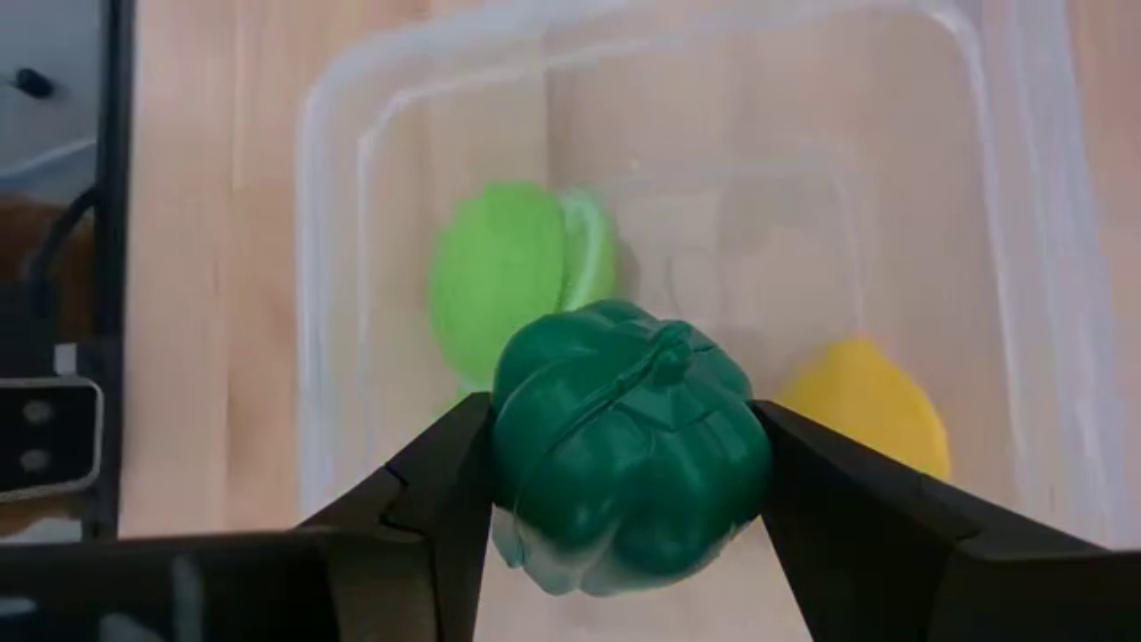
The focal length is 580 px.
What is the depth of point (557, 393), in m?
0.087
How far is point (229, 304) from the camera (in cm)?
24.0
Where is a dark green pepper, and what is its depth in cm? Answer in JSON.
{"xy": [628, 448], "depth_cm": 8.1}
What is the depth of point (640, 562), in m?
0.084
